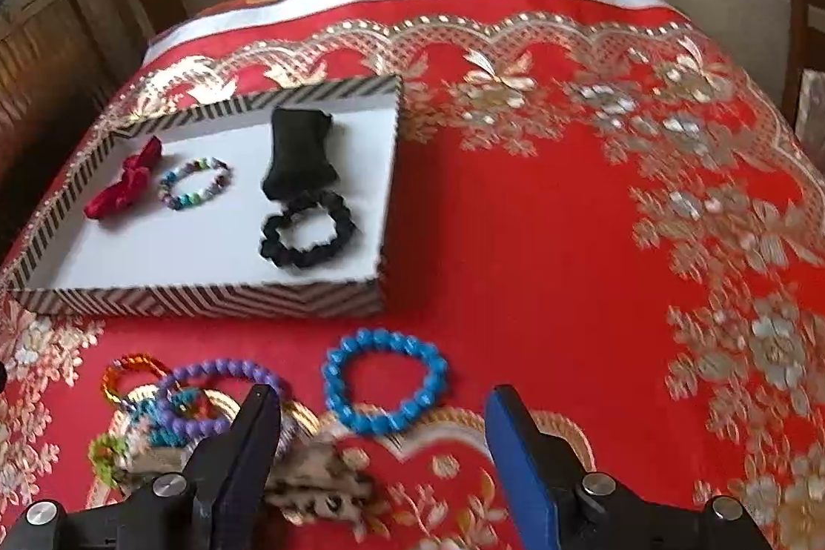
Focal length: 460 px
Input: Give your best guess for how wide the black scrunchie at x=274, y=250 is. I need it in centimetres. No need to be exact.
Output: About 6 cm.
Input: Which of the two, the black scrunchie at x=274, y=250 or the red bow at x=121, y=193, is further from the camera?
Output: The red bow.
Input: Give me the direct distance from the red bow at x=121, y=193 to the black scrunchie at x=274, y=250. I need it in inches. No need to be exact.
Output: About 8 in.
